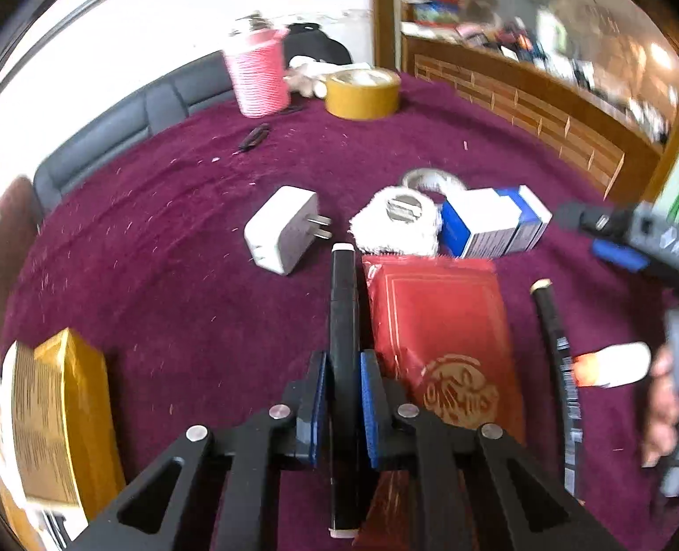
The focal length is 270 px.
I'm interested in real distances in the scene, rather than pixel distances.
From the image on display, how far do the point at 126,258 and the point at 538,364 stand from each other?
1.146ft

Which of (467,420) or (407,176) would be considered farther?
(407,176)

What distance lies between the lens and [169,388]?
0.135m

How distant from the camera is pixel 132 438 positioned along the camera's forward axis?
113mm

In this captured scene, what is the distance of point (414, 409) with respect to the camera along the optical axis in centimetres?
7.6

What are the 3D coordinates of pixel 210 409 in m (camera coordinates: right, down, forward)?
(-0.074, 0.075, 0.128)

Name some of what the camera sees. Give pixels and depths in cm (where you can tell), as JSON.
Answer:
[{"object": "white plug adapter", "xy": [282, 231], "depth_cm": 15.4}, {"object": "red packet", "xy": [438, 326], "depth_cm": 12.6}, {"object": "gold box", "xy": [57, 414]}, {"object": "pink bottle", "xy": [256, 77], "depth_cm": 30.6}, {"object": "blue-and-white box", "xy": [490, 223], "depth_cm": 14.9}, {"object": "black marker", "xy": [343, 300], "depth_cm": 13.3}]

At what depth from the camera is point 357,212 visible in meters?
0.209

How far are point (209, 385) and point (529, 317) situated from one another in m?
0.204

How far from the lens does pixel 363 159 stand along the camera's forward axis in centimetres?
25.8

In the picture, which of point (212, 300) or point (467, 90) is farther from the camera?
point (467, 90)

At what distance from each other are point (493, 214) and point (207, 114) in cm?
51.6

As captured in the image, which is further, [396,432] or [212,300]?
[212,300]

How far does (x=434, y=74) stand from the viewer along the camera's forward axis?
0.890m

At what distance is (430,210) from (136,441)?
0.804 ft

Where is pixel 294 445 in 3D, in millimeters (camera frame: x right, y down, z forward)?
(-13, 47, 64)

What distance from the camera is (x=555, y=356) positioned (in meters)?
0.116

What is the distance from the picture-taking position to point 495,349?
115mm
